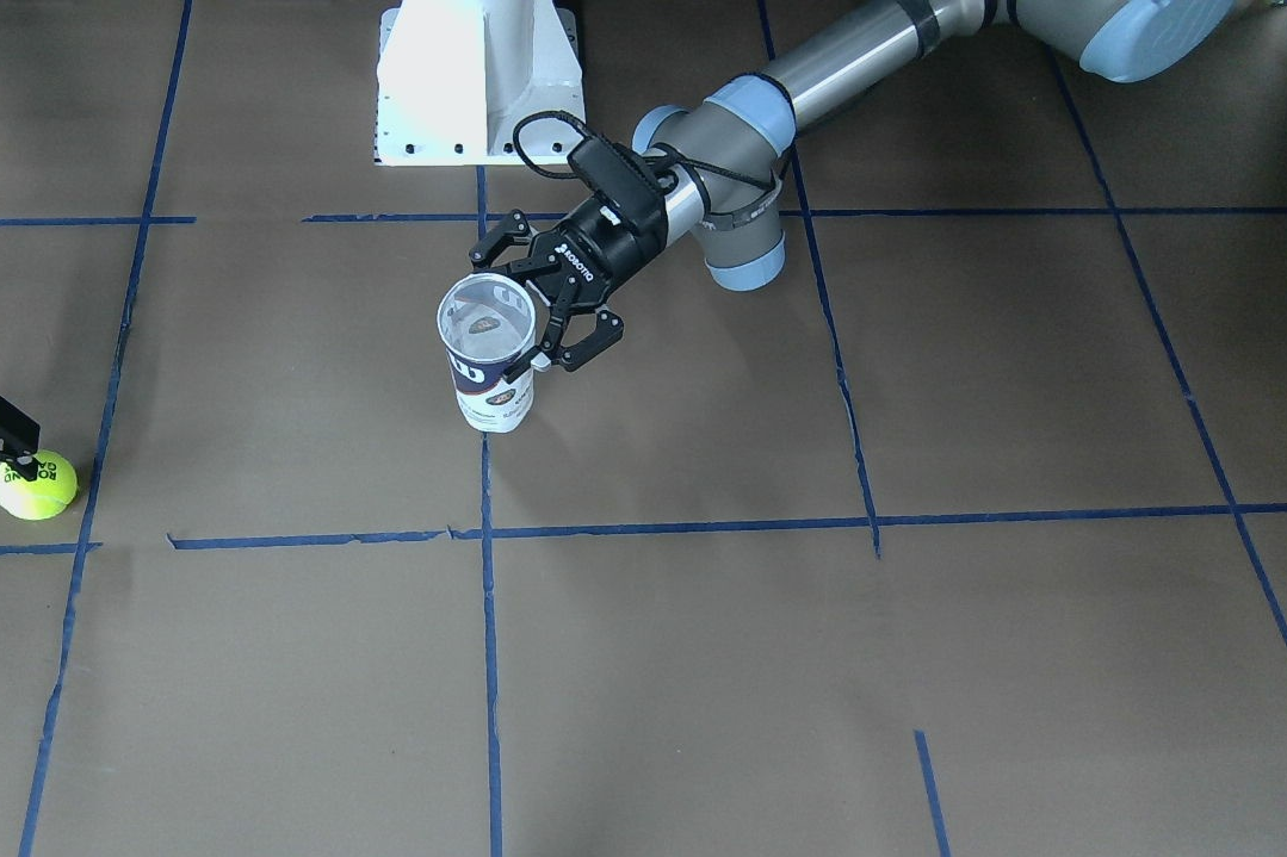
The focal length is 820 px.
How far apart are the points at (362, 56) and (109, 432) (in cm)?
59.2
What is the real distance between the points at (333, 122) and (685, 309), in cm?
51.0
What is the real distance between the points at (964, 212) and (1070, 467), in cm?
34.5
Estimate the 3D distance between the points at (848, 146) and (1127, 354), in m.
0.415
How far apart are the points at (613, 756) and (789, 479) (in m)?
0.340
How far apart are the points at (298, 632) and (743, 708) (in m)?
0.429
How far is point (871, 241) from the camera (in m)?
1.012
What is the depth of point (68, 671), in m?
0.762
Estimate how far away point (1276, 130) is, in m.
1.123
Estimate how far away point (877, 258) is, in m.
1.000
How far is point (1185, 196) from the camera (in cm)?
106.4
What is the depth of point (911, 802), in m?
0.745
